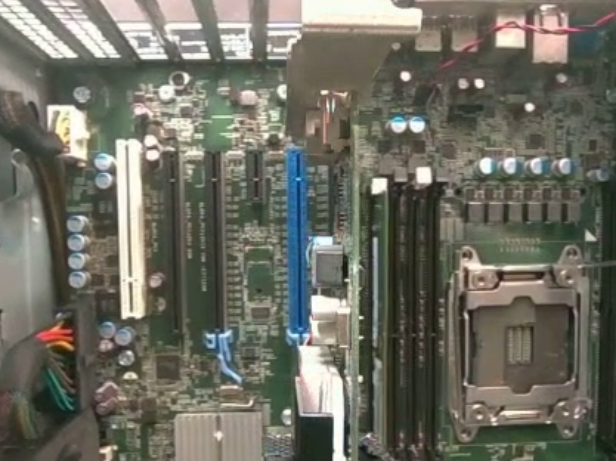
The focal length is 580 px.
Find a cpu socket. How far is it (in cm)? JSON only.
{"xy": [519, 340], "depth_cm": 30.2}
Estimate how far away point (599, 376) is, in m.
0.307
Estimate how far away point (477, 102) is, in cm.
29.4
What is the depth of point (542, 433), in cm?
30.9
